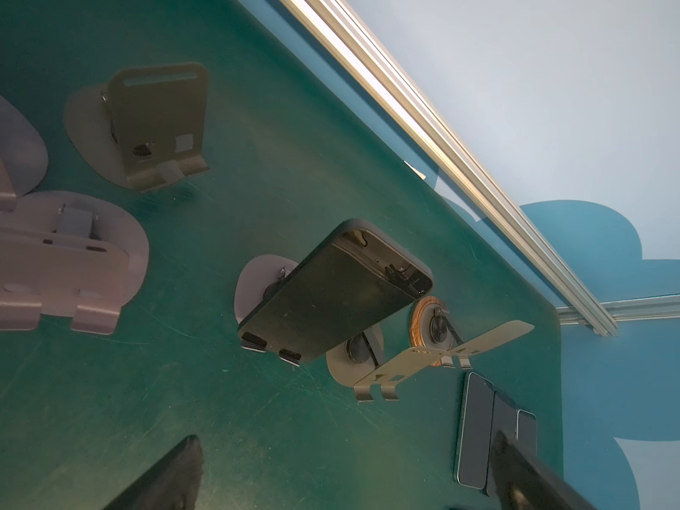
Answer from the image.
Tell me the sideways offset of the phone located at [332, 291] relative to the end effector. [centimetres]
0.7 cm left

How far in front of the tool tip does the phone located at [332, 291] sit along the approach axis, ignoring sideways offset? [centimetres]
9.3 cm

